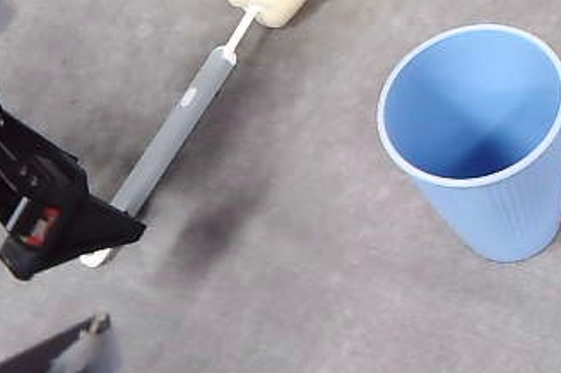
With the origin at the cup at (476, 100) and x increasing to the left in the image, is the grey handle at (165, 146)'s x coordinate negative or positive?

positive

Moving the cup at (476, 100) the greatest distance sideways to touch a side border, which border, left or right, would it touch?

left

To move the grey handle at (165, 146) to the centre of the picture, should it be slid right or left?

right

